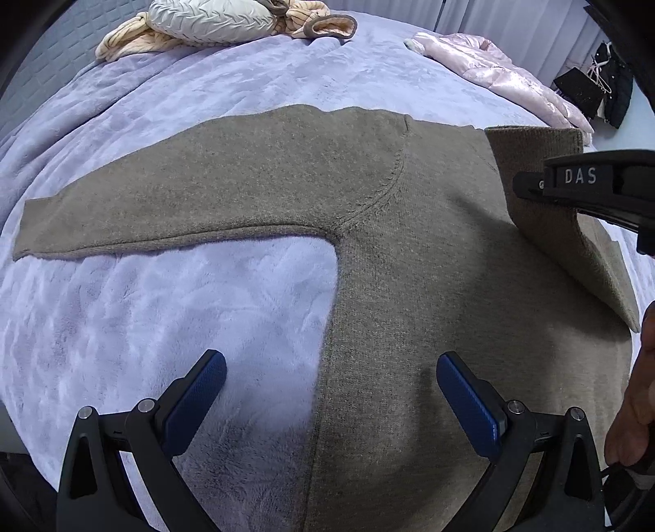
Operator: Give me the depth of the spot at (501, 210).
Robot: Close to 190 millimetres.
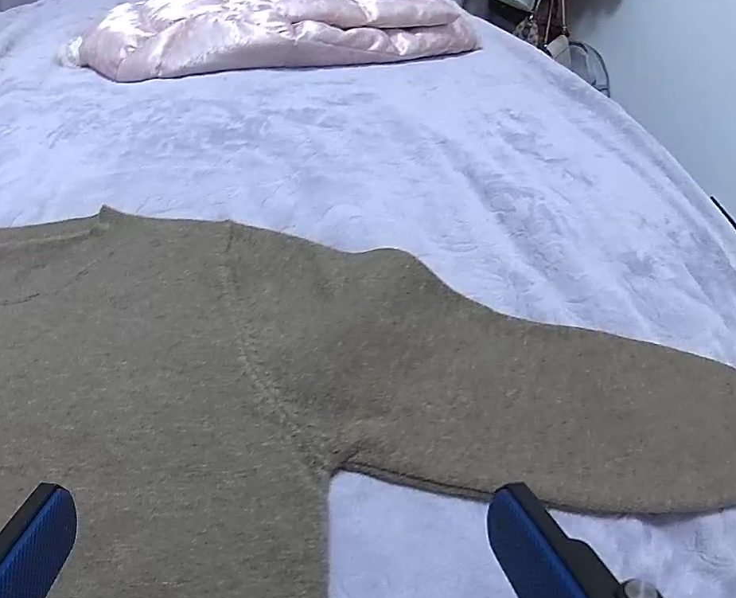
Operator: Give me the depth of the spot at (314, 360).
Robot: Close to 275 millimetres.
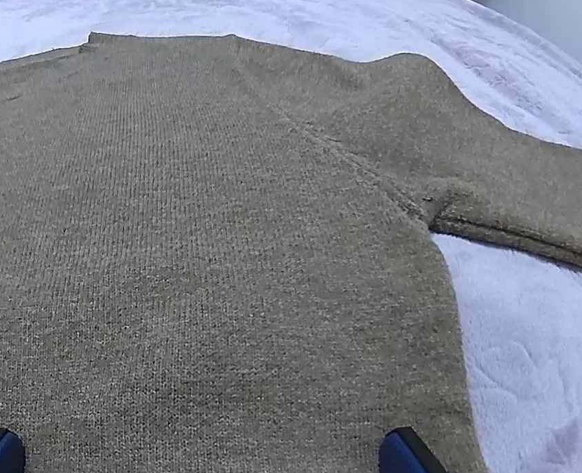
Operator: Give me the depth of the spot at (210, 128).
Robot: Close to 186 millimetres.
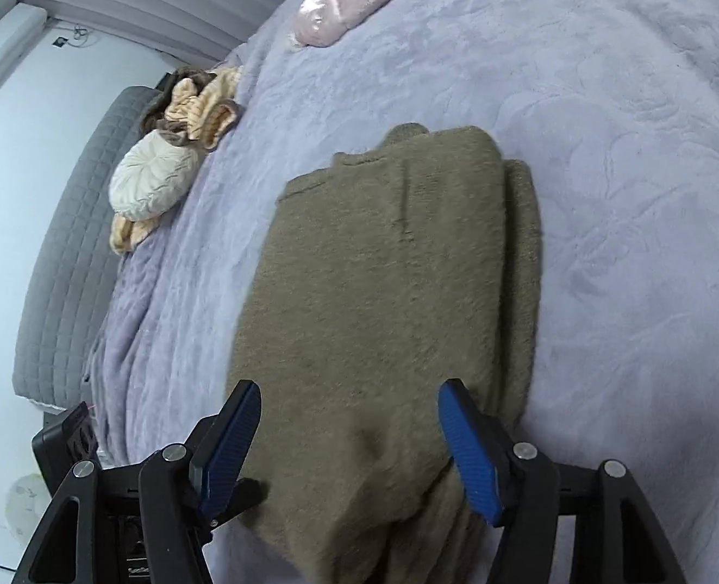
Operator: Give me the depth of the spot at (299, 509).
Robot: Close to 152 millimetres.
